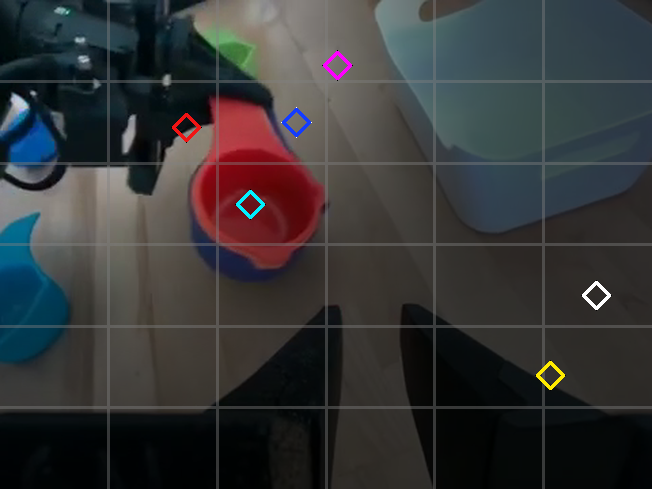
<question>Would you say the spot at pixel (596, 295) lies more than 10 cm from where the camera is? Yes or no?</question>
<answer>Yes.</answer>
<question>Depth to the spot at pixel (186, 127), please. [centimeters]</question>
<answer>About 30.9 cm.</answer>
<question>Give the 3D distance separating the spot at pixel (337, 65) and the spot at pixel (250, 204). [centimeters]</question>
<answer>About 21.8 cm.</answer>
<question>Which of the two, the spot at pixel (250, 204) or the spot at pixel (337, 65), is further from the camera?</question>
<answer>The spot at pixel (337, 65).</answer>
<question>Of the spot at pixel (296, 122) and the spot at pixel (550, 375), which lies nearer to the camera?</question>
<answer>The spot at pixel (550, 375).</answer>
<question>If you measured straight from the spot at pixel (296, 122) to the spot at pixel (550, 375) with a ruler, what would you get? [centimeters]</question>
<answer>About 28.4 cm.</answer>
